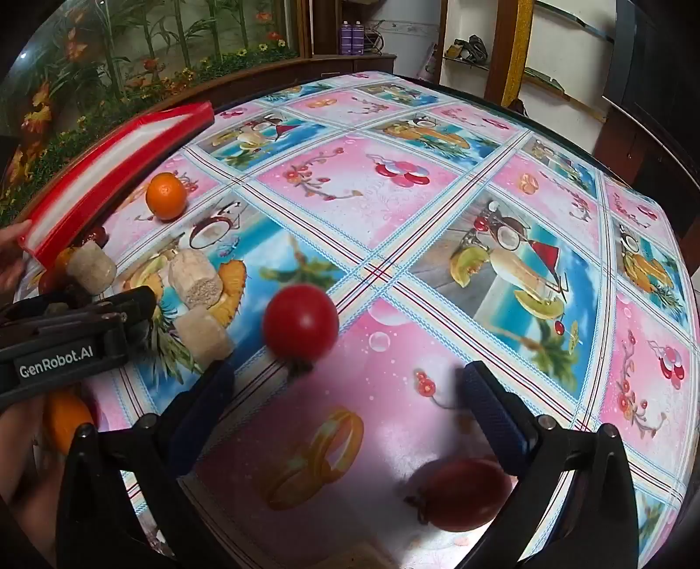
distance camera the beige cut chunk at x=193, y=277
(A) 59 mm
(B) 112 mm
B
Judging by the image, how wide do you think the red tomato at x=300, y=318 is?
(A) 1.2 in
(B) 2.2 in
A
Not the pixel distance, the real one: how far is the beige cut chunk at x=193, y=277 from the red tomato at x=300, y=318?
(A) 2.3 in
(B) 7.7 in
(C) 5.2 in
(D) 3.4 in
A
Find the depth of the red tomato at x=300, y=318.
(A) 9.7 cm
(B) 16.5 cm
A
